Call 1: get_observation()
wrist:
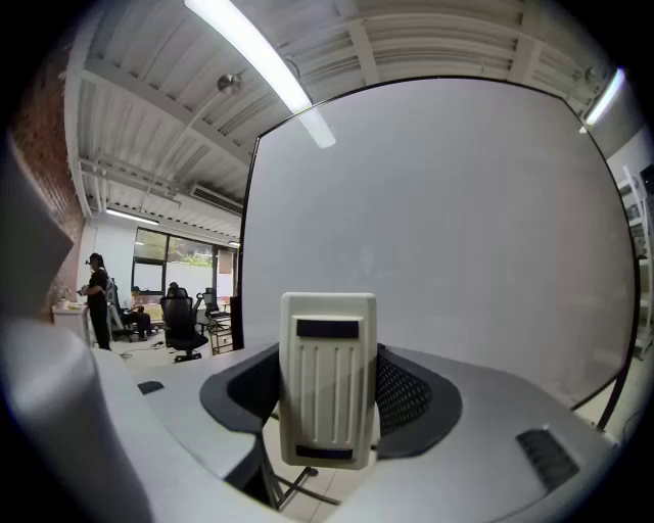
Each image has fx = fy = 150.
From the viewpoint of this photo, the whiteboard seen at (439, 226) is 22.2 cm away.
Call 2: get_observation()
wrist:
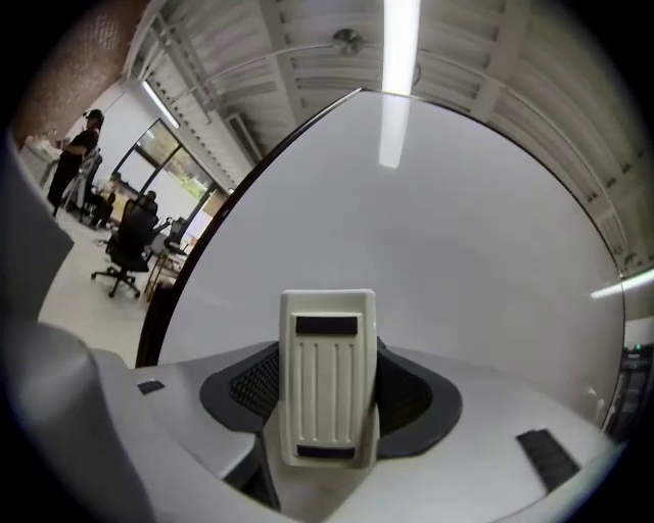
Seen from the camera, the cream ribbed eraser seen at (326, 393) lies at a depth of 6.6 cm.
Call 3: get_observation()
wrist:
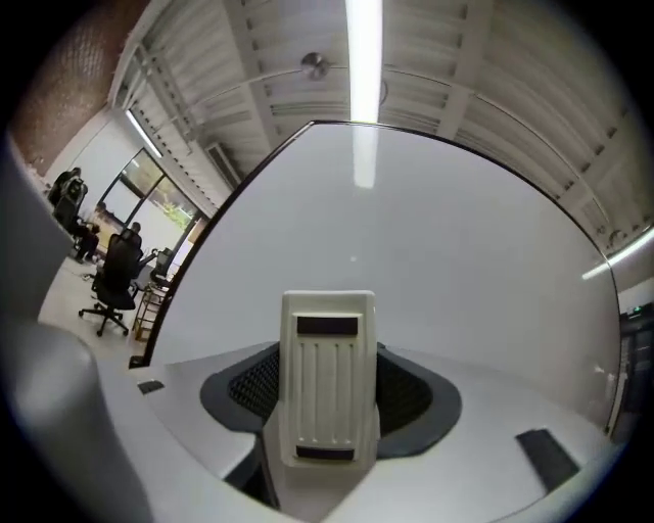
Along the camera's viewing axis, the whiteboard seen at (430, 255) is 12.8 cm out.
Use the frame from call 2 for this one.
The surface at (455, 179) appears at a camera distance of 13.1 cm.
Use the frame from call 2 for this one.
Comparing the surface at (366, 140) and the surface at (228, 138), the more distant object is the surface at (228, 138).
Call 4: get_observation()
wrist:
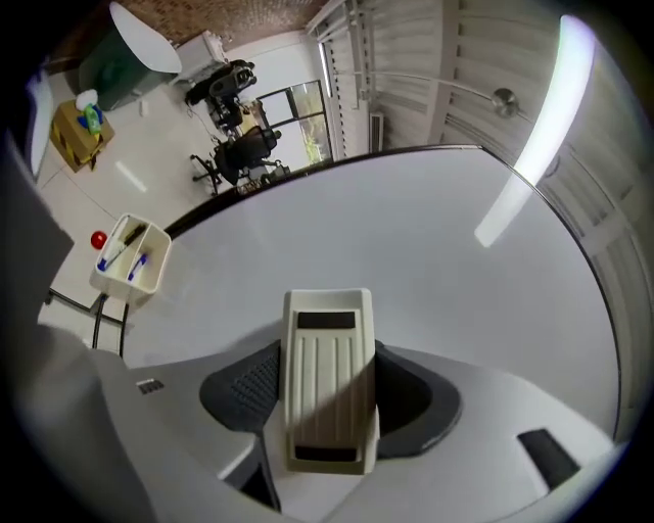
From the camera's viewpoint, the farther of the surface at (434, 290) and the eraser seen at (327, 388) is the surface at (434, 290).
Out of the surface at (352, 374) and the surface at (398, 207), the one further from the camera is the surface at (398, 207).
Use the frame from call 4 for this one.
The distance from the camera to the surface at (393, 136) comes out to 182.1 cm.
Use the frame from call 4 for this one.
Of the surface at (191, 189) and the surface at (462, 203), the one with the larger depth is the surface at (191, 189).
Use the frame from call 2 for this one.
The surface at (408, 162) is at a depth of 14.6 cm.
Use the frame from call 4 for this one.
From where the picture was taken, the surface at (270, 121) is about 297.1 cm away.
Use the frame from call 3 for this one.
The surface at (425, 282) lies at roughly 11.9 cm from the camera.
